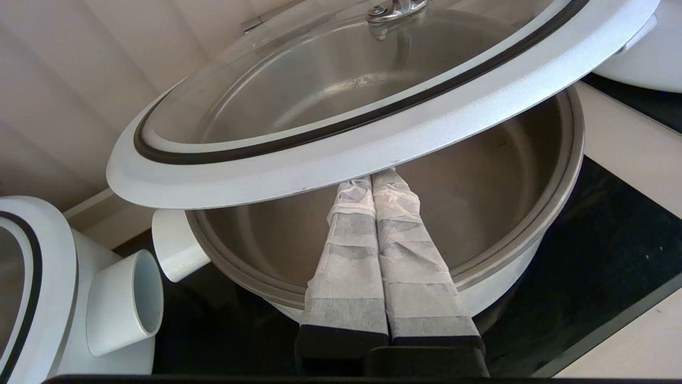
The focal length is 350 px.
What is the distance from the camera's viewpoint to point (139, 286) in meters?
0.281

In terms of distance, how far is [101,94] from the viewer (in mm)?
409

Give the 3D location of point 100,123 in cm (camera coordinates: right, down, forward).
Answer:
(-30.5, -9.0, 43.0)

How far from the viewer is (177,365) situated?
325mm

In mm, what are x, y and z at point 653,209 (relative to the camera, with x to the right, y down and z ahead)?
(284, 14, 315)

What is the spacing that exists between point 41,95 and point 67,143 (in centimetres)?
6.4

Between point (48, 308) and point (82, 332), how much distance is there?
3.0 centimetres

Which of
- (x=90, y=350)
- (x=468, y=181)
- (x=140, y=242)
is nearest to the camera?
(x=90, y=350)

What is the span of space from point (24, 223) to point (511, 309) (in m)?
0.431

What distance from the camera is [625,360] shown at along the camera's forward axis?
259mm

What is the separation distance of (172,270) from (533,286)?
0.306 metres

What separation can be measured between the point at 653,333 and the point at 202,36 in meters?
0.528

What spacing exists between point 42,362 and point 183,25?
0.353 meters

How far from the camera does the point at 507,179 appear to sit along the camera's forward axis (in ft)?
1.006

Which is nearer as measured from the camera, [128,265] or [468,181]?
[128,265]

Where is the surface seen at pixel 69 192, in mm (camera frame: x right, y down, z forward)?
(-375, -3, 470)

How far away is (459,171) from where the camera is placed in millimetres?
349

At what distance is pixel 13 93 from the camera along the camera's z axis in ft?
1.217

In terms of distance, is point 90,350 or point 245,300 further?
point 245,300

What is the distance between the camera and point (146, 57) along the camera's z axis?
0.405 meters

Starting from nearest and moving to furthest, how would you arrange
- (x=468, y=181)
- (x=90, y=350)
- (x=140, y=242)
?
(x=90, y=350)
(x=468, y=181)
(x=140, y=242)

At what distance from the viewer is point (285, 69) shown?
1.234ft

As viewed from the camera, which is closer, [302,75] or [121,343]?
[121,343]
